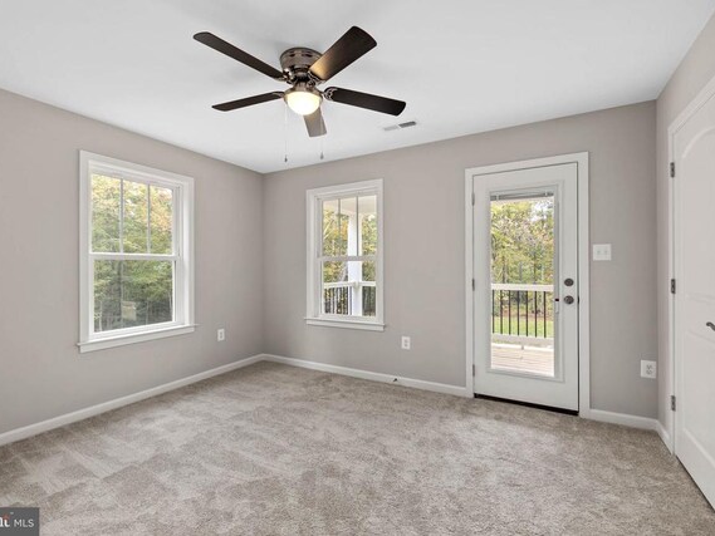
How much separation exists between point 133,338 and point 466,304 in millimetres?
3091

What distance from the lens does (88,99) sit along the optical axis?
2730 mm

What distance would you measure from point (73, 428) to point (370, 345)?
8.71 feet

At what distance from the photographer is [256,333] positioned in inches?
189

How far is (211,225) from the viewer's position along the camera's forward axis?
4.18 m

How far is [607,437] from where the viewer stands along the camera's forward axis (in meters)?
2.68

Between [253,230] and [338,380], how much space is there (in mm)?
2168

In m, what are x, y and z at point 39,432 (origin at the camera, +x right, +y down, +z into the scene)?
(-2.35, 1.21, 2.72)

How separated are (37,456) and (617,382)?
4.16 m

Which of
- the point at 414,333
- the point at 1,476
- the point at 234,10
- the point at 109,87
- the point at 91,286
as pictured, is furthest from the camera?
the point at 414,333

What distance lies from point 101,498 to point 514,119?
386cm

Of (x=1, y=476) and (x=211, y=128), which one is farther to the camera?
(x=211, y=128)

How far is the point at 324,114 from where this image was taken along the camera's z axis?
3.07 meters

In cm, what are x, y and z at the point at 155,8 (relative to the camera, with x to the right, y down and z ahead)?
(-99, -127, 180)

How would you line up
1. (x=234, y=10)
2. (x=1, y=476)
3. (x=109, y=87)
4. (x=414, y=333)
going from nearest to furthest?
(x=234, y=10)
(x=1, y=476)
(x=109, y=87)
(x=414, y=333)

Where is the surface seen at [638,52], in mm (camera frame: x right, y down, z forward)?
(1643, -1264, 2189)

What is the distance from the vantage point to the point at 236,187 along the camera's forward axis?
4506mm

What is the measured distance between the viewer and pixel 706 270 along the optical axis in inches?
77.8

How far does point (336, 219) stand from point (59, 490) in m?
3.32

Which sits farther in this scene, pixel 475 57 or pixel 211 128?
pixel 211 128

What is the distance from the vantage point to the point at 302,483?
2.11 m

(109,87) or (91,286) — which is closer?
(109,87)

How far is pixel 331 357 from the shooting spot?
4353mm
